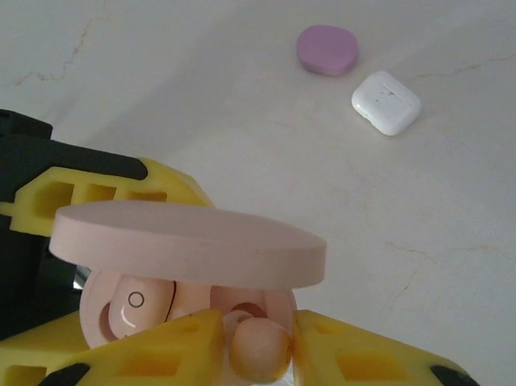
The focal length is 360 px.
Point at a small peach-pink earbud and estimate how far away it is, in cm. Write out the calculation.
Location: (141, 302)
Endpoints: (111, 304), (167, 313)
Apparent size = sqrt((167 - 111)^2 + (313 - 304)^2) = 57 px
Actual size ≈ 1.5 cm
Distance from the camera = focal length * actual size / apparent size = 360 * 1.5 / 57 = 9.5 cm
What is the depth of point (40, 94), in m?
0.449
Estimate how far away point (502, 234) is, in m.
0.313
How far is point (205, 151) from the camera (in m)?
0.388
